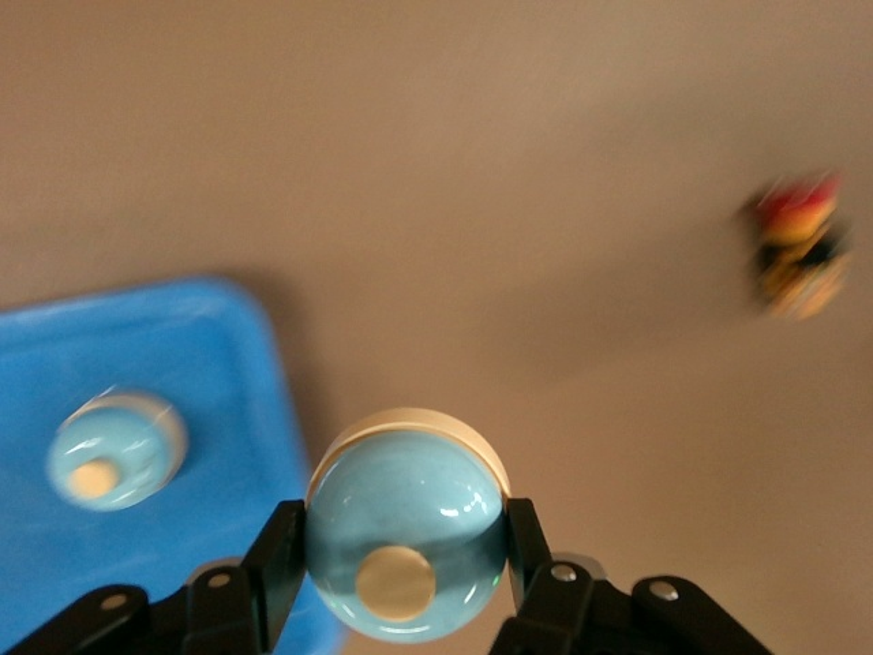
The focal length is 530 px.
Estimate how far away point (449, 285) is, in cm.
32.5
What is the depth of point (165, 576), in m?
0.340
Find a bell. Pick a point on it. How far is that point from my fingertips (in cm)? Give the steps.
Where the fingertips would meet: at (404, 521), depth ≈ 16.4 cm
Bell: at (396, 526), depth ≈ 13.2 cm
Forward = object depth - fingertip depth = 13.2 - 16.4 = -3.2 cm
Right of the fingertips ≈ 0.0 cm
Down from the fingertips ≈ -1.0 cm
Distance = √(forward² + right² + down²) = √((-3.2)² + 0.0² + (-1.0)²) = 3.4 cm
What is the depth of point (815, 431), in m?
0.397
